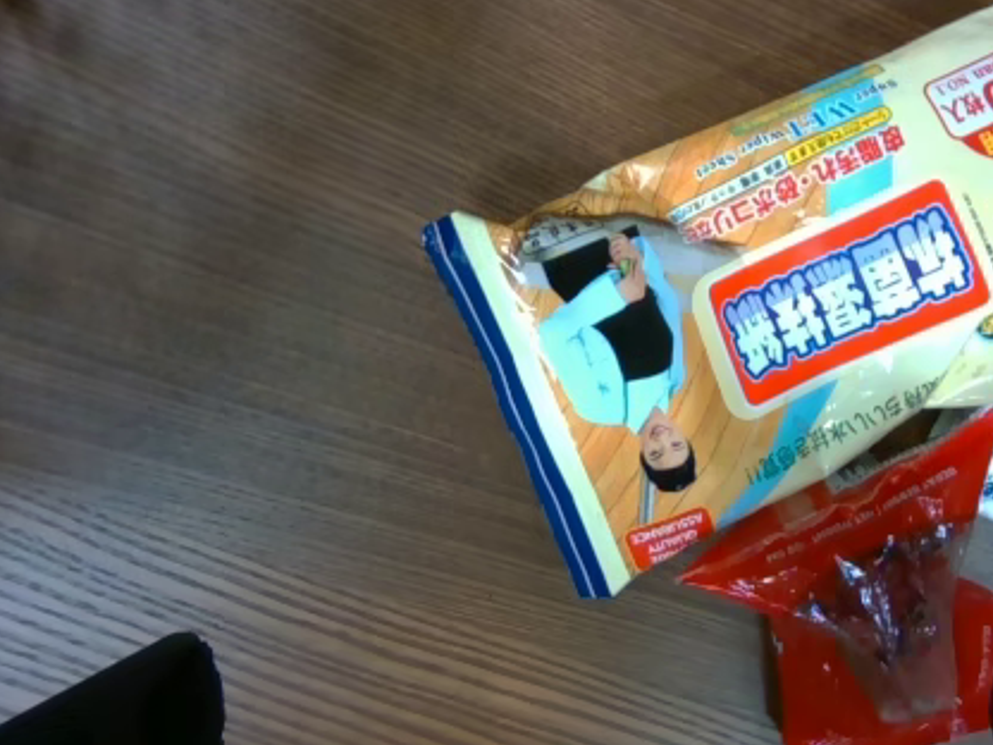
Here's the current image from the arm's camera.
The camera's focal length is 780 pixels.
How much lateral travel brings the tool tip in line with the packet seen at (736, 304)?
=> Right: 0.041 m
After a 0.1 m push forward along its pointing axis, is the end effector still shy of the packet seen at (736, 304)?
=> Yes
